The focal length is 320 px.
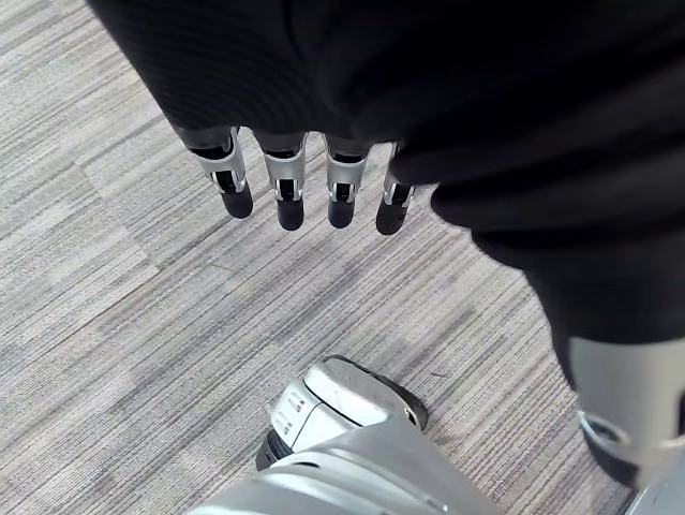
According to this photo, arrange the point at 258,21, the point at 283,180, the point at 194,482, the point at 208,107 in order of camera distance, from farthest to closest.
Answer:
1. the point at 194,482
2. the point at 283,180
3. the point at 208,107
4. the point at 258,21

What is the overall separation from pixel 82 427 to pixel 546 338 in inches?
31.32

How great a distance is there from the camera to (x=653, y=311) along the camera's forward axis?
2.79 inches

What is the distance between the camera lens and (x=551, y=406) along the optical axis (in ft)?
1.742

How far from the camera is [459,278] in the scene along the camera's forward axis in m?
0.605

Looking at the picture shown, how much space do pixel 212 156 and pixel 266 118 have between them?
0.066 m

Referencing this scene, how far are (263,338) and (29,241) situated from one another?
0.475m

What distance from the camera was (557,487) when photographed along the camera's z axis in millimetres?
490

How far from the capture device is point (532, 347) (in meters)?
0.564

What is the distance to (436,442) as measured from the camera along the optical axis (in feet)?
1.675

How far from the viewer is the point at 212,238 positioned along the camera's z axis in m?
0.622

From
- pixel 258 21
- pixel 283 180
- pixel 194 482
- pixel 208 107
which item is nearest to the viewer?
pixel 258 21

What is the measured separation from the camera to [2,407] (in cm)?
51.8

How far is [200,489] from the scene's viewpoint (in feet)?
1.601

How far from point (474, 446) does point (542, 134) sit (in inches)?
23.02

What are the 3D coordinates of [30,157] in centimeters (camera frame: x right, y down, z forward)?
(-62.4, -20.0, 66.0)

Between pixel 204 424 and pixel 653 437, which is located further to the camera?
pixel 204 424

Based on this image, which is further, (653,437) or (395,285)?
(395,285)

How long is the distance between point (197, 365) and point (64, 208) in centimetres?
40.5

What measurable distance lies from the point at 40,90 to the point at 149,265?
0.490 meters

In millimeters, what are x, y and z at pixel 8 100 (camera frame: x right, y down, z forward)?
(-713, -335, 699)

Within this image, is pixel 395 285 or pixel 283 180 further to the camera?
pixel 395 285

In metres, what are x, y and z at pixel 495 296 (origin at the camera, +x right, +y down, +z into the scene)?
(0.287, 0.074, 0.595)
